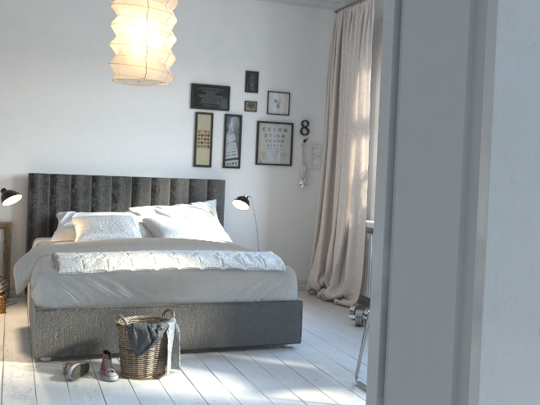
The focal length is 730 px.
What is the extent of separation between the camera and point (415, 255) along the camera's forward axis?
129cm

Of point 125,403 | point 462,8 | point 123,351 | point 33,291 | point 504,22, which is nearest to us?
point 504,22

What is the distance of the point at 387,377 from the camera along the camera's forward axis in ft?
4.63

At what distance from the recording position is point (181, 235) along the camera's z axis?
586 cm

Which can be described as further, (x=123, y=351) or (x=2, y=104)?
(x=2, y=104)

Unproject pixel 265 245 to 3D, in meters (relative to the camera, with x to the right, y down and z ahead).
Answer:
(-0.04, 0.41, 6.99)

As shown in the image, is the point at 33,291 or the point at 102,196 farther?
the point at 102,196

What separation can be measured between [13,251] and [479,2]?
226 inches

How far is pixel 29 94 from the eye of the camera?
6.22 m

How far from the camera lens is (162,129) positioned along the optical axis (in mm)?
6600

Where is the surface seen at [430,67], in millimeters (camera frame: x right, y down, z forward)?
(281, -236, 1253)

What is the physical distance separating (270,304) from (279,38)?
3.14m

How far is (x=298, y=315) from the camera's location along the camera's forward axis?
15.6 ft

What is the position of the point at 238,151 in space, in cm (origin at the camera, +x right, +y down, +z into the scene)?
(-30, -48, 684)

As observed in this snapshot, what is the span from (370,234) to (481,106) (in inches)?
200

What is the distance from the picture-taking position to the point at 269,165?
694 centimetres

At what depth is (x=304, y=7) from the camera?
6977mm

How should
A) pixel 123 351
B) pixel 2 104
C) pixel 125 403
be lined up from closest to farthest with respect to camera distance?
pixel 125 403
pixel 123 351
pixel 2 104

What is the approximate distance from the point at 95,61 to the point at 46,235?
61.1 inches

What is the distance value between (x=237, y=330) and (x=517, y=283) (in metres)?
3.64

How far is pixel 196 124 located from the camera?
6.68 m

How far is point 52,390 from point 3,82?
327cm

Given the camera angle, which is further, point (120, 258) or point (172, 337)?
point (120, 258)
